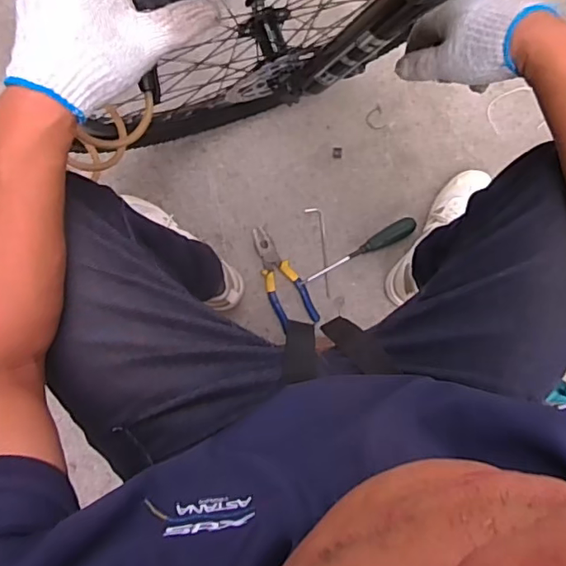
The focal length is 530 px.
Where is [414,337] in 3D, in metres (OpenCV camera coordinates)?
(0.131, 0.054, 0.532)

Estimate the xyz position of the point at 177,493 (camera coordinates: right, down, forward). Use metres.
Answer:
(-0.070, 0.140, 0.354)

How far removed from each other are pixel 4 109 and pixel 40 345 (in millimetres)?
180

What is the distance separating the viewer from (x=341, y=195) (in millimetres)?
964

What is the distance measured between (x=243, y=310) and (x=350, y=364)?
436mm

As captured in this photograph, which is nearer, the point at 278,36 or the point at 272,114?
the point at 278,36

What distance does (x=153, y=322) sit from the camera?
495mm

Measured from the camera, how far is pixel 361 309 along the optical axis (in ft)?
3.156

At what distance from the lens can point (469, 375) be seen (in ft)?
1.702

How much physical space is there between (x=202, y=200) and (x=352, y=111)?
1.021ft

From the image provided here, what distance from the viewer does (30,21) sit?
1.208 feet

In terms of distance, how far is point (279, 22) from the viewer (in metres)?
0.645

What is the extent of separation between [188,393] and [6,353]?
0.166m

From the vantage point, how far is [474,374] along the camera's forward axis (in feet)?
1.701

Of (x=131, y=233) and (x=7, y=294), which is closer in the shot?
(x=7, y=294)

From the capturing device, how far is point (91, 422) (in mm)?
501

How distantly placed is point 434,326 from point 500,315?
61 mm

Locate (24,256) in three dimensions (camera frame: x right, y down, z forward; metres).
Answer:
(-0.187, -0.019, 0.386)

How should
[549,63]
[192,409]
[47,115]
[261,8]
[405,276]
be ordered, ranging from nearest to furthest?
[47,115] < [549,63] < [192,409] < [261,8] < [405,276]

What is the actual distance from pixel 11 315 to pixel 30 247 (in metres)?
0.052

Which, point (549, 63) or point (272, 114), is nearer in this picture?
point (549, 63)

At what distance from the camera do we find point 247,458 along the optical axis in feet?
1.334

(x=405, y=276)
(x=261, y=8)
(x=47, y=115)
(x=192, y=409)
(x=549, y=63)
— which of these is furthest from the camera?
(x=405, y=276)
